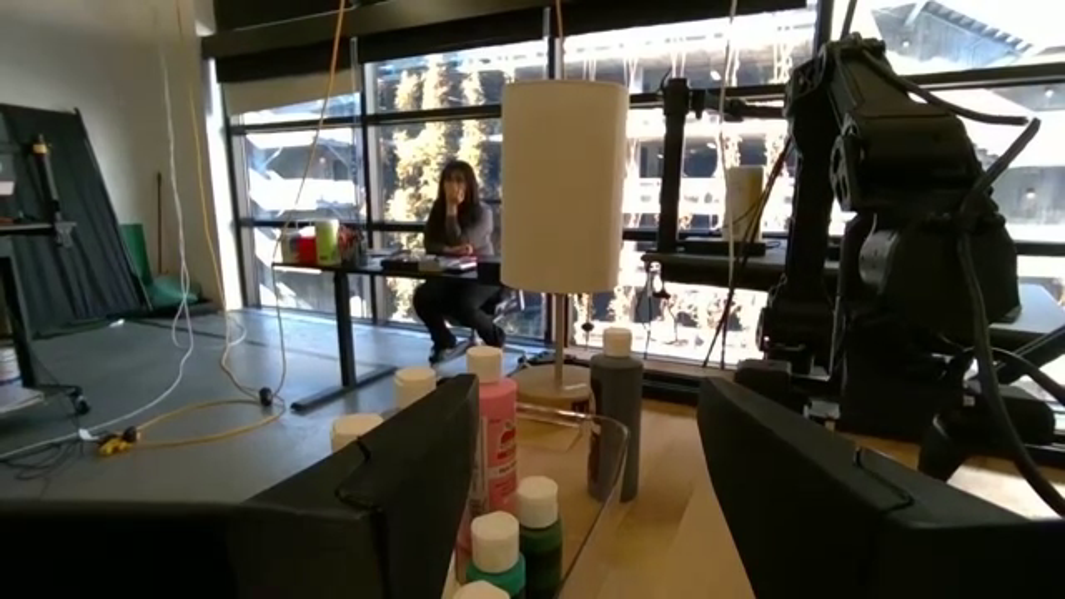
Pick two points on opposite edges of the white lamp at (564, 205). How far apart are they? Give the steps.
Real span ≈ 38.5 cm
Edge pixels: (561, 398), (566, 80)
Span in pixels = √((566 − 561)² + (398 − 80)²) = 318 px
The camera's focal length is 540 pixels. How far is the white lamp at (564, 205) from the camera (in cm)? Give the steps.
Depth = focal length × real span ÷ span in pixels = 540 × 38.5 ÷ 318 = 65.4 cm
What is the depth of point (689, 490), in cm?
53.1
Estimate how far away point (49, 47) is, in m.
3.642
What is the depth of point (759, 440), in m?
0.081
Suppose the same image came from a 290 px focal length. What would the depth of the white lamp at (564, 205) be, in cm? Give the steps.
Depth = focal length × real span ÷ span in pixels = 290 × 38.5 ÷ 318 = 35.1 cm
